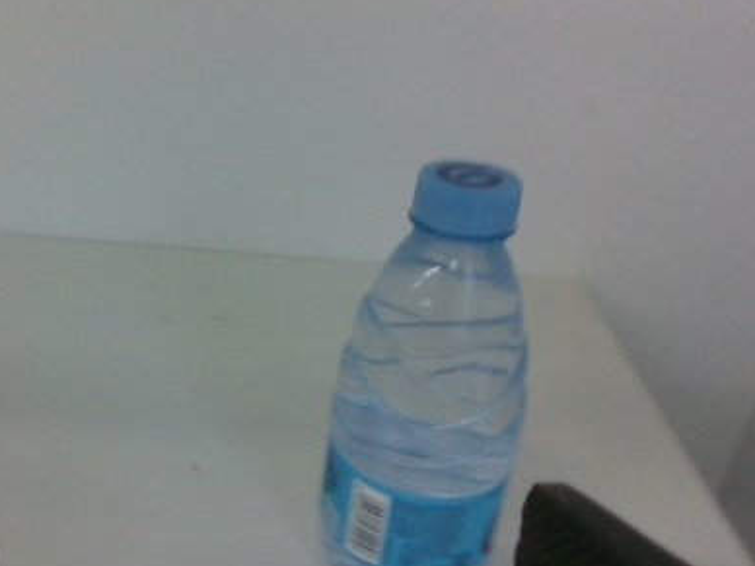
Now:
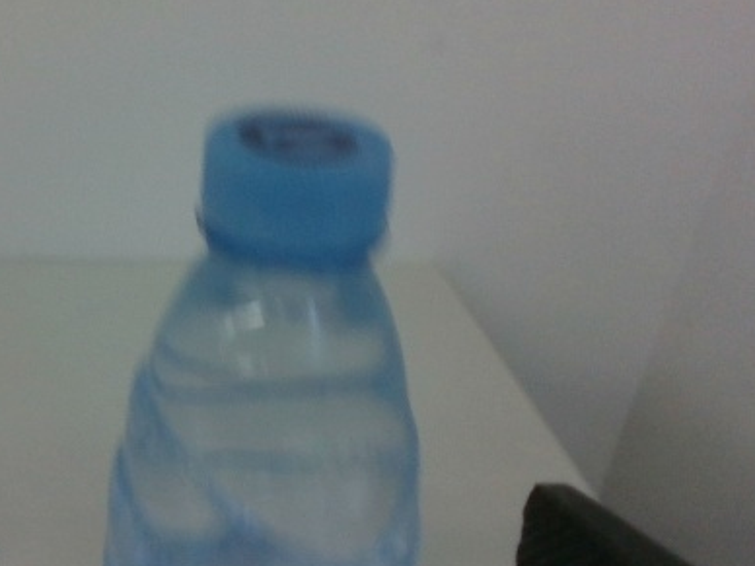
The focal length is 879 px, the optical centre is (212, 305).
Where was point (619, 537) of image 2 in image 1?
on the gripper
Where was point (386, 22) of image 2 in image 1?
[553, 78]
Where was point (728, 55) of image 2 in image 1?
out of view
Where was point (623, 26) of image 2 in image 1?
out of view
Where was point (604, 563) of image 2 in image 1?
on the gripper
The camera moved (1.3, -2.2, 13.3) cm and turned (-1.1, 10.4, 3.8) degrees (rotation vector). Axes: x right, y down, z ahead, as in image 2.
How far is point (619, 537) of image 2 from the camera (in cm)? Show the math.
Same point in image 1: it moves with the camera, so can't triangulate
Depth: about 9.8 cm
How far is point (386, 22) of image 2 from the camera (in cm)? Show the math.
Same point in image 1: (553, 78)
Lens distortion: small
Without the rotation = (553, 78) rotated by (1.1, -10.4, -3.8) degrees = (366, 56)
Shift in y = 56 - 22 = 34 px
Pixels from centre = 56 - 305 = -249 px
Depth = (focal length * move down - pixels from centre * move ahead) / shift = (879 * (-2.2) - (-249) * 13.3) / 34 = (-1933.8 - (-3311.7)) / 34 = 1377.9 / 34 = 40.5 cm
